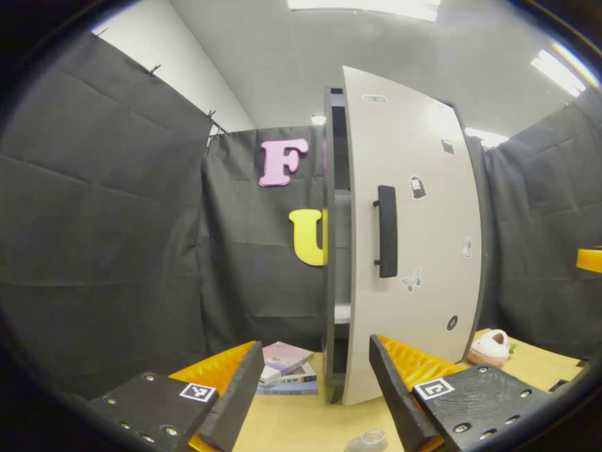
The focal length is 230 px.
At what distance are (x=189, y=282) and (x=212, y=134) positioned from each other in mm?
1138

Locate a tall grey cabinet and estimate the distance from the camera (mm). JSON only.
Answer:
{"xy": [329, 264], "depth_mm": 443}

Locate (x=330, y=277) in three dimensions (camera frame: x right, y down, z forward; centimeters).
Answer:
(6.0, 12.2, 44.3)

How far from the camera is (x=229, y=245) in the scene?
109.7 centimetres

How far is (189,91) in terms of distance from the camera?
4.589 ft

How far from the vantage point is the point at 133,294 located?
0.65 m

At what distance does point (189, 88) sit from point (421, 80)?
231.1cm

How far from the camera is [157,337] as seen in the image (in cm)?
69.6

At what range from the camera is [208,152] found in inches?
48.40

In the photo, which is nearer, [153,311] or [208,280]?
[153,311]

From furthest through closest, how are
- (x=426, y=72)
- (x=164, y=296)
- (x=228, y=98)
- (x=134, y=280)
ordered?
(x=228, y=98) → (x=426, y=72) → (x=164, y=296) → (x=134, y=280)

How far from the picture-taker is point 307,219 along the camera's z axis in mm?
1112

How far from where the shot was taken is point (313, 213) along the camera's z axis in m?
1.12

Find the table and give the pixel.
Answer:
(290, 430)

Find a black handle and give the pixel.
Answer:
(387,231)

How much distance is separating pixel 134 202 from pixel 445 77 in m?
2.71

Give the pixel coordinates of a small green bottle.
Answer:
(363, 448)

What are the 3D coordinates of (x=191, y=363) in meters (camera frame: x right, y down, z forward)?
(-0.557, 0.777, 0.810)

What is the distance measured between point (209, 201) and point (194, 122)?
0.58 metres

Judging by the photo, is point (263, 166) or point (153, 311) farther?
point (263, 166)

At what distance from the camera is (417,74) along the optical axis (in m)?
1.55
